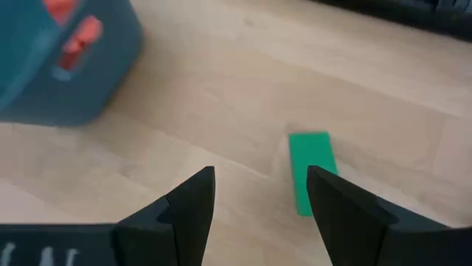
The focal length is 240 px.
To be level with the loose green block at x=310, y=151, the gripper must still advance 6.2 centimeters.
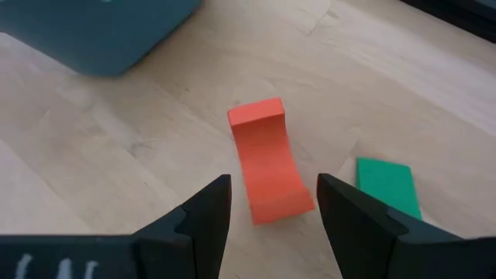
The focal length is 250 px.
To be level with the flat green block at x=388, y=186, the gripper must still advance 2.0 centimeters.
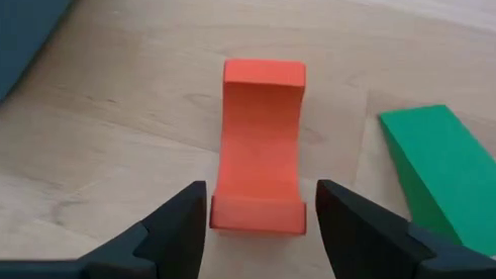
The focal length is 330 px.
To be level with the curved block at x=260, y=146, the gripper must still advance 1.8 centimeters.
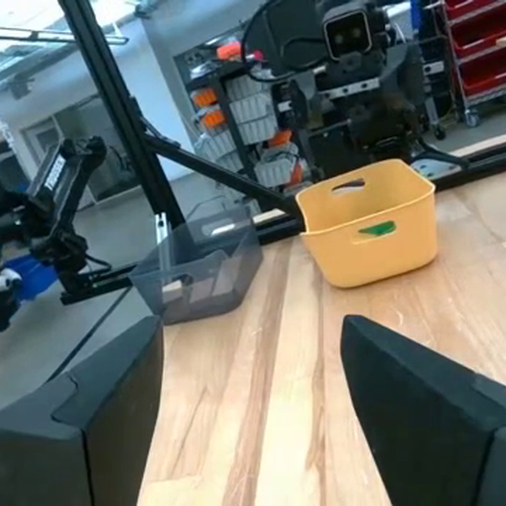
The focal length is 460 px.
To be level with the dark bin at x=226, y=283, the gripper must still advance 41.4 centimeters.
